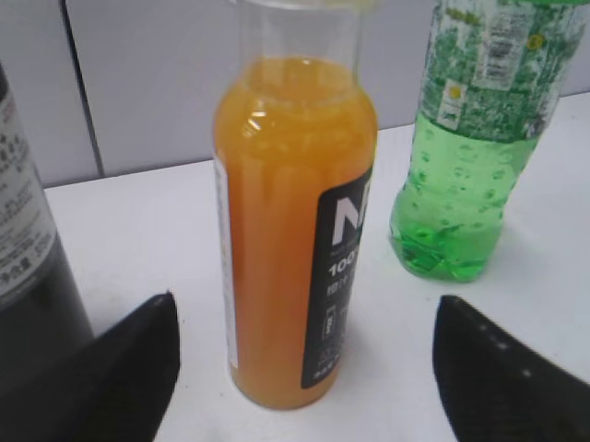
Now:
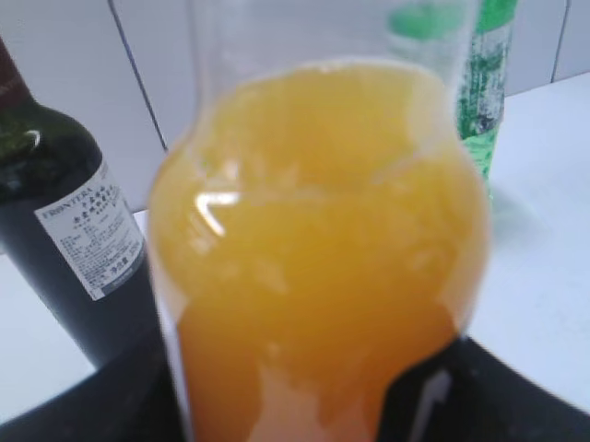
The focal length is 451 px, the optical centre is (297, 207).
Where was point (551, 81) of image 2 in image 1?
hidden
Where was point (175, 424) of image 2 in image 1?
on the gripper
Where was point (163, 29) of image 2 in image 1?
out of view
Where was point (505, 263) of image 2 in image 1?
[505, 296]
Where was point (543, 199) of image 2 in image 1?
[529, 224]
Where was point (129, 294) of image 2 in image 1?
[25, 316]
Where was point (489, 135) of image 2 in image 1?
[531, 144]
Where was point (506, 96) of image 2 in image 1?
hidden
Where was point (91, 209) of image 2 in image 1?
out of view
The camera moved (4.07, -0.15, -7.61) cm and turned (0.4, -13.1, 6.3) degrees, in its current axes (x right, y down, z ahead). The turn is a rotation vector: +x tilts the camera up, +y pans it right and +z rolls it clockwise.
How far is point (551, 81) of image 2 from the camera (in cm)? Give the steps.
Match in image 1: hidden, so can't triangulate
Estimated depth ≈ 48.5 cm
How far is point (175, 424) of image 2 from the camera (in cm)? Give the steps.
Match in image 1: it moves with the camera, so can't triangulate
Estimated depth ≈ 9.1 cm
